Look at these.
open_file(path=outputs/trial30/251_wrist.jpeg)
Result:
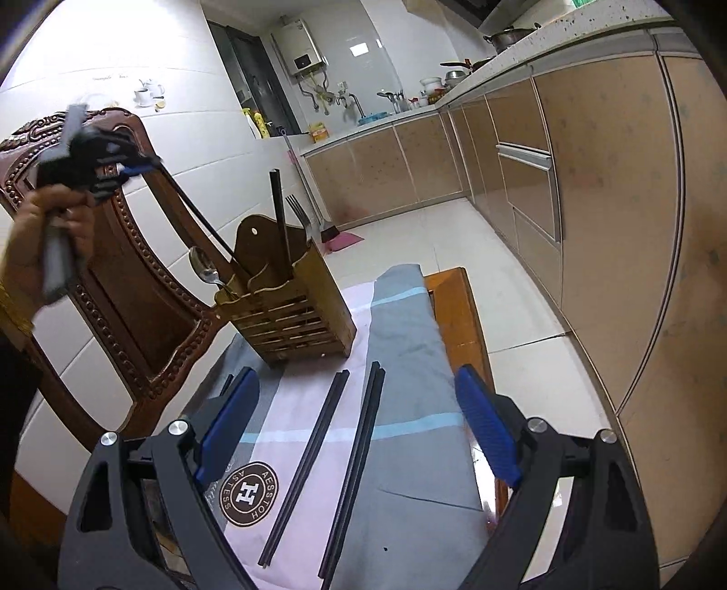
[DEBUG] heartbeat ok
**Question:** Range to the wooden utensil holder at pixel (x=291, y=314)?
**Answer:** Around 328 millimeters.

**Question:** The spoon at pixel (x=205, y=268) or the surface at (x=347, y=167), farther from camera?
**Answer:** Looks like the surface at (x=347, y=167).

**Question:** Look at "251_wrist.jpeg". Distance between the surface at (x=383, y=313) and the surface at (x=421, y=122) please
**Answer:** The distance is about 1981 millimeters.

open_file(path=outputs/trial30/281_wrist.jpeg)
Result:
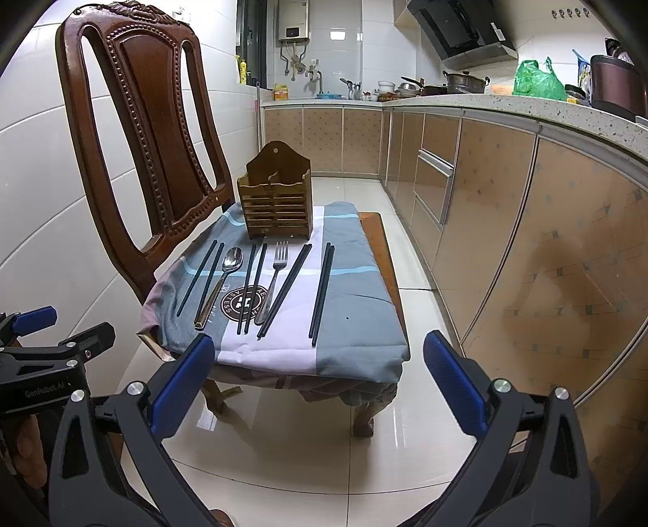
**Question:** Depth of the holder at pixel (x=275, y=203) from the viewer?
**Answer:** The depth is 488 millimeters.

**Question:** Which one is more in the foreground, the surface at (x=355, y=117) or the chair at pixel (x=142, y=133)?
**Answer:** the chair at pixel (x=142, y=133)

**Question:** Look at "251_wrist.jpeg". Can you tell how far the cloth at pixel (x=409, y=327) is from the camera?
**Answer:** It's about 339 millimeters away.

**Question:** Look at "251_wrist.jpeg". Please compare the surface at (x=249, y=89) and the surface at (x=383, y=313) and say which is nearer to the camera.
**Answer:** The surface at (x=383, y=313) is closest.

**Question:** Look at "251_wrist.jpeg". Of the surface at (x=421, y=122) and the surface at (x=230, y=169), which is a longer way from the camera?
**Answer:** The surface at (x=421, y=122).

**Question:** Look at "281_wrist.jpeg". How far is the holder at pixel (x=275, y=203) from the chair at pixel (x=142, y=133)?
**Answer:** About 301 millimeters apart.

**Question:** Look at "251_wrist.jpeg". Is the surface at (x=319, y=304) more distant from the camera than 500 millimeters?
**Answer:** no

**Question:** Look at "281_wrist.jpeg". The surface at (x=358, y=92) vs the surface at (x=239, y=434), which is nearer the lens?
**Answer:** The surface at (x=239, y=434) is closest.

